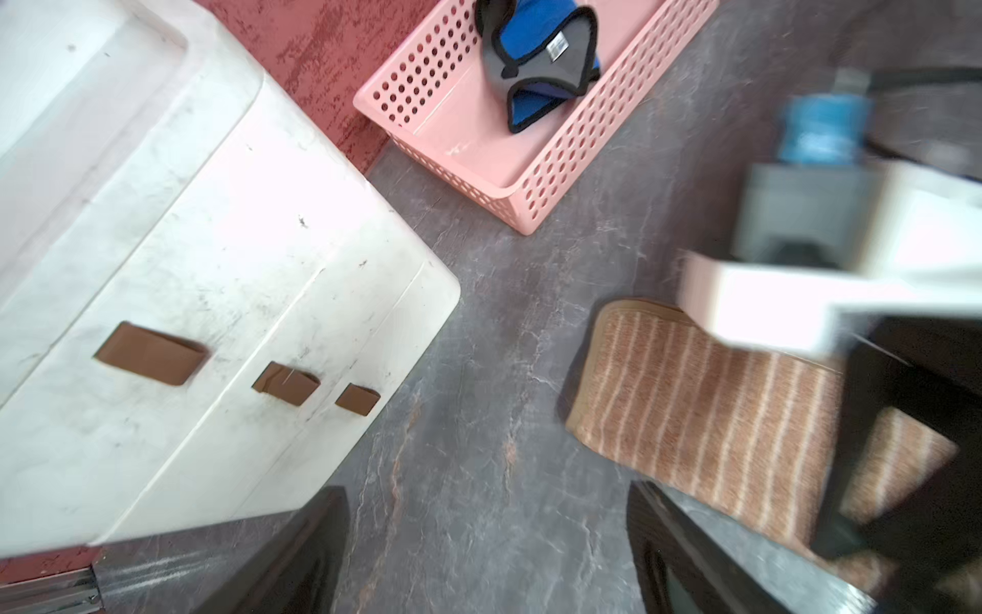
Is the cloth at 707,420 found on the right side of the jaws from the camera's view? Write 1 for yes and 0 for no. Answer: 1
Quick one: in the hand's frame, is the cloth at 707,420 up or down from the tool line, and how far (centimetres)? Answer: 9.6 down
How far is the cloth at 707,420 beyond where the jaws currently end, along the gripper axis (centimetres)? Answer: 12.5
